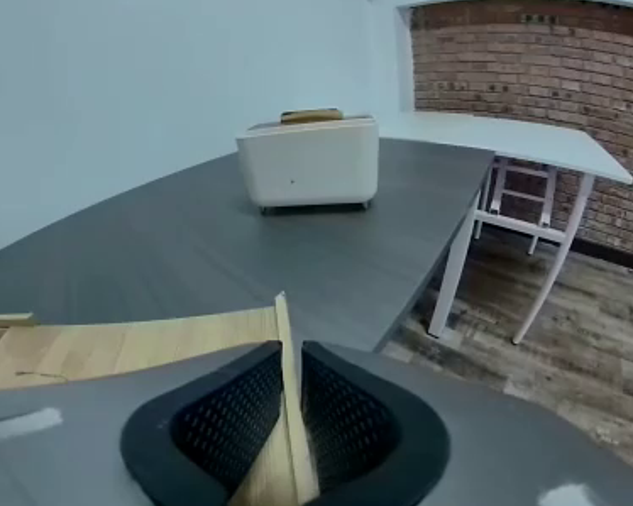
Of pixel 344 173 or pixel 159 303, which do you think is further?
pixel 344 173

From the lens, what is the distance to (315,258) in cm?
30.0

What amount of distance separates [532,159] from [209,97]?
3.337 feet

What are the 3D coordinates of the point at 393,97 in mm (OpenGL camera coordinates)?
(481, 931, -1353)

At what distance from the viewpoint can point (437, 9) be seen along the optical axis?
3.379 feet

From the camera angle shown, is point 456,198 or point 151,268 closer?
point 151,268

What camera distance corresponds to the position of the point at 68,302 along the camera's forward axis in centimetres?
25.5

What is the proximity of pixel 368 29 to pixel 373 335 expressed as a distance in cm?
169.5

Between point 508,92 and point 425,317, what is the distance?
1.296 metres

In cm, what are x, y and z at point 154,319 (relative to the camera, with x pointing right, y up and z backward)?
(-16.7, -7.2, -23.4)

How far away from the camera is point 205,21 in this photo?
595 mm

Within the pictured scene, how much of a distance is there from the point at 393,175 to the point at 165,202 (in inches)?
19.90

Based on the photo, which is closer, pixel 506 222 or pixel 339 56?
pixel 506 222

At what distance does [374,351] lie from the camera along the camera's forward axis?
0.662ft

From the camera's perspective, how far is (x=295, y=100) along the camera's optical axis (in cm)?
99.1

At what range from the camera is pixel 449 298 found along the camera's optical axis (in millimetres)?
872

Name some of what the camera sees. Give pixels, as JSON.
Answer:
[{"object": "lid", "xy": [129, 347]}]

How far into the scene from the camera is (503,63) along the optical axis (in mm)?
1004
